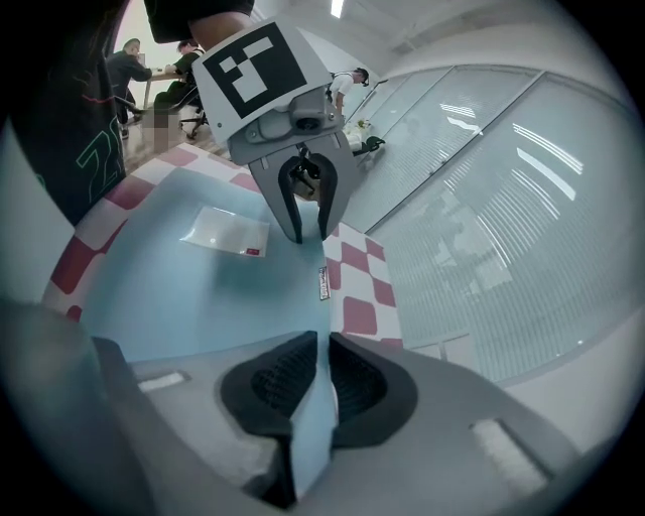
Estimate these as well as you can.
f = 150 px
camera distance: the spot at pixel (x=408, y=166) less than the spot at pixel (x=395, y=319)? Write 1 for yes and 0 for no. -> 0
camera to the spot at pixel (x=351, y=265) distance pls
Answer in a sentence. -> The distance between the lens and the spot at pixel (x=351, y=265) is 315mm.
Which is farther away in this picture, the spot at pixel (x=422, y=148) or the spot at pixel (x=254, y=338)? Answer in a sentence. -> Checking the spot at pixel (x=422, y=148) against the spot at pixel (x=254, y=338), the farther from the camera turns out to be the spot at pixel (x=422, y=148).
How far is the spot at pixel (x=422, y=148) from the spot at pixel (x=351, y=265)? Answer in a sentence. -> The estimated distance from the spot at pixel (x=351, y=265) to the spot at pixel (x=422, y=148) is 1250mm.
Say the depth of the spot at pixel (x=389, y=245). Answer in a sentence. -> Relative to the camera, the spot at pixel (x=389, y=245) sits at a depth of 945mm.
